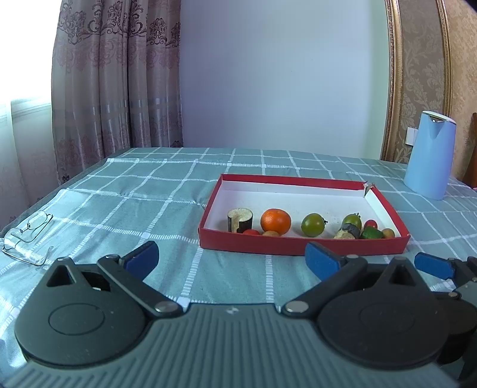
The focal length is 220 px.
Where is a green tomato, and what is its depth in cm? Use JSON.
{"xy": [313, 223], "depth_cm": 30.1}
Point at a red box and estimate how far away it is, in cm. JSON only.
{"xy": [331, 198], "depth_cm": 41.7}
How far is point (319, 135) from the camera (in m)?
1.136
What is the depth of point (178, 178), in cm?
50.1
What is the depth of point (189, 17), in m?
1.078
